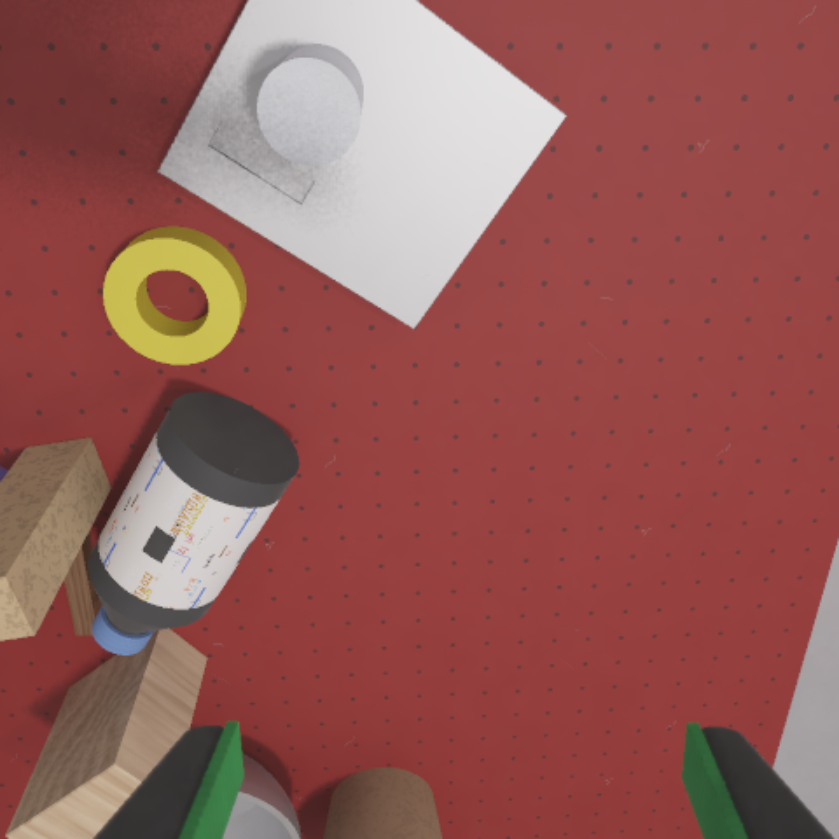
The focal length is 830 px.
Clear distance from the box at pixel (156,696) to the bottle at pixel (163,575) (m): 0.015 meters
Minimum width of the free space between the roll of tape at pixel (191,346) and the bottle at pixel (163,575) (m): 0.015 meters
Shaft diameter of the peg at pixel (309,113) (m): 0.035 meters
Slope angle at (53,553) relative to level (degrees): 90°
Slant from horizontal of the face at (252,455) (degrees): 90°
